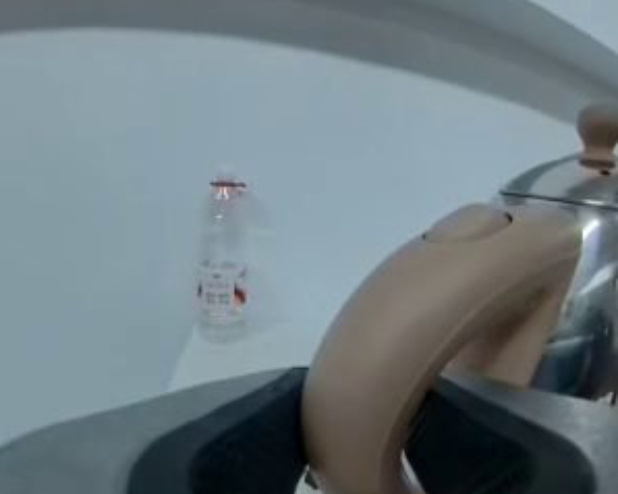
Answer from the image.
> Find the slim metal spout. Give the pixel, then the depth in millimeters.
I can't see the slim metal spout here.
> Point to the curved beige handle, then give the depth in millimeters.
x=401, y=382, 86 mm
> What's the distance from my viewpoint to the point at x=349, y=115?
About 566 mm.
